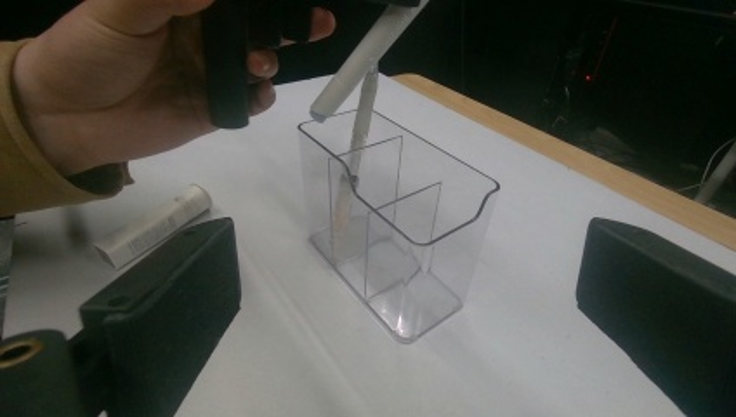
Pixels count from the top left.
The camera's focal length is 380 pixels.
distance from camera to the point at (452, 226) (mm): 245
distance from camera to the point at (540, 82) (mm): 1486
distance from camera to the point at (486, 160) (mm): 432
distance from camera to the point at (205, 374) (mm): 219
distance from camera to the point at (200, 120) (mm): 239
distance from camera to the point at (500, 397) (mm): 216
